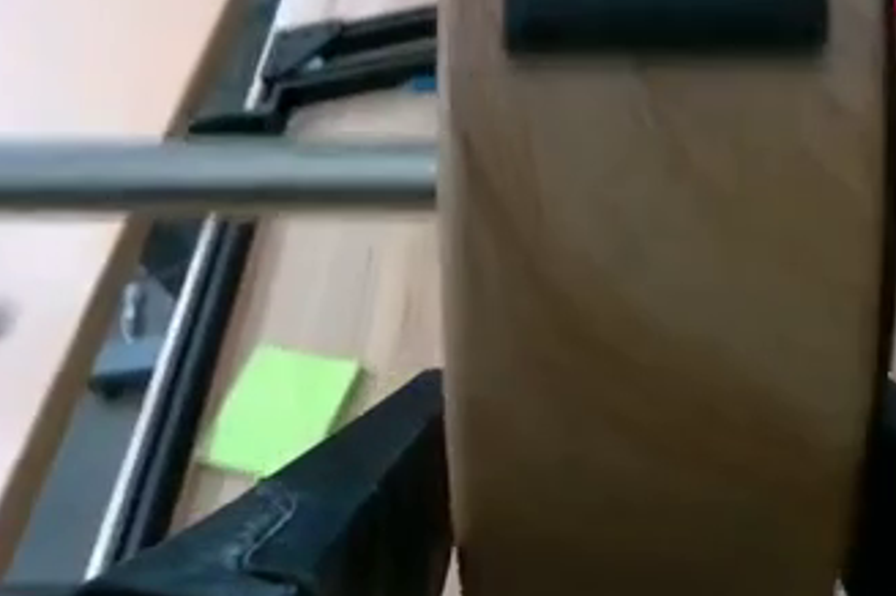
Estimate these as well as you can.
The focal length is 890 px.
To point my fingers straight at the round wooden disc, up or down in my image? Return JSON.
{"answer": "up"}

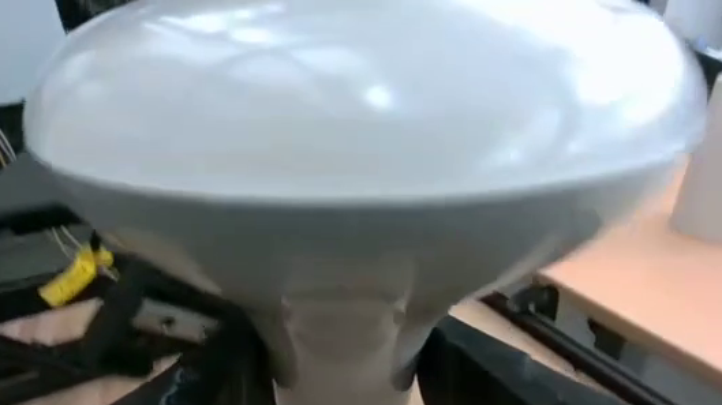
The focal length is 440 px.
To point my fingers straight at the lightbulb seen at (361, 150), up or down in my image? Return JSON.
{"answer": "up"}

